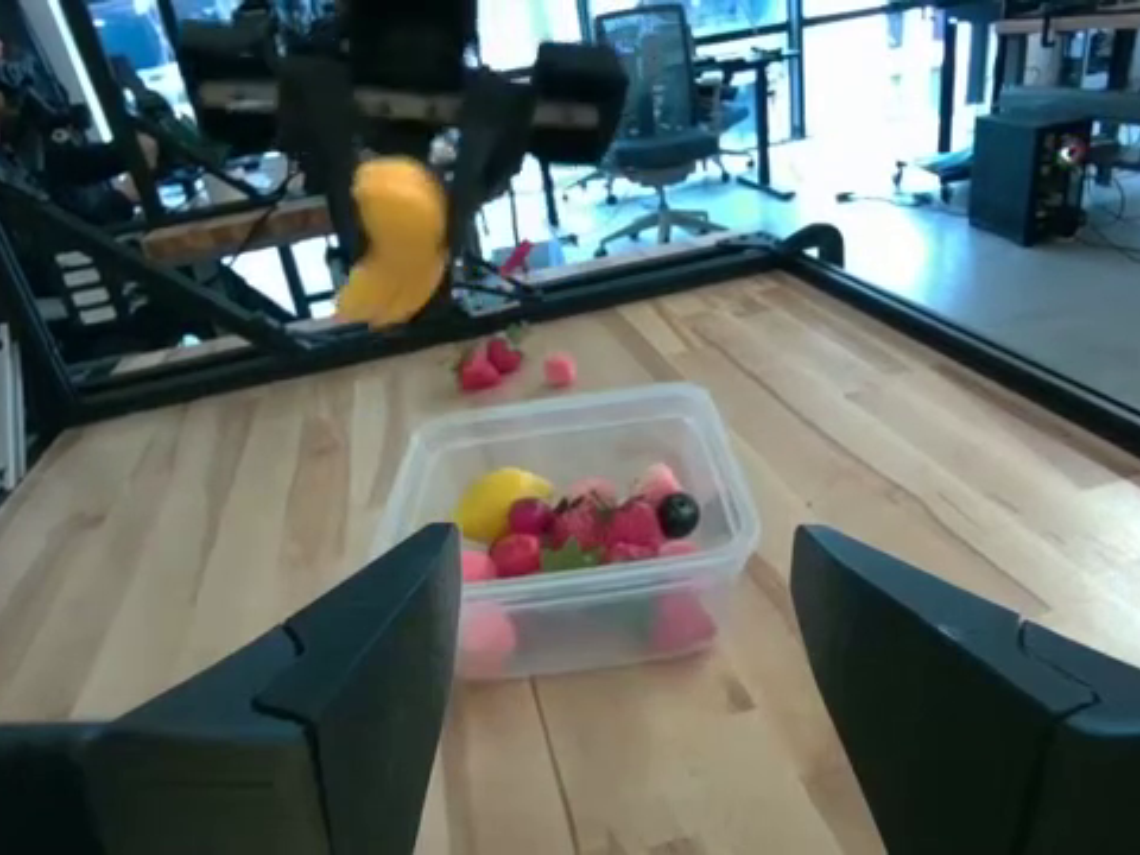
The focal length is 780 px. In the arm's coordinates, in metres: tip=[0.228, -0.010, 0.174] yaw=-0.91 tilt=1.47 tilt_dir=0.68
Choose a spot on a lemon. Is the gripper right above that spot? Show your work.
Lemon: at (502, 504)
Spot straight below the gripper: below the picture
Gap right in the picture ≈ -0.074 m
Gap up in the picture ≈ 0.265 m
Picture right, in the arm's axes = (cos(yaw), sin(yaw)) = (cos(-0.91), sin(-0.91)) = (0.614, -0.790)
Picture up, in the arm's axes = (-sin(yaw), cos(yaw)) = (0.790, 0.614)
Move = gap right × picture right + gap up × picture up = -0.074 × (0.614, -0.790) + 0.265 × (0.790, 0.614) = (0.164, 0.221) m
Goal = tip + move = (0.228, -0.010) + (0.164, 0.221) = (0.392, 0.211) m
Length of the move = √(0.164² + 0.221²) = 0.275 m
Lined up (within 0.02 m)? 0.275 ≥ 0.02, so no
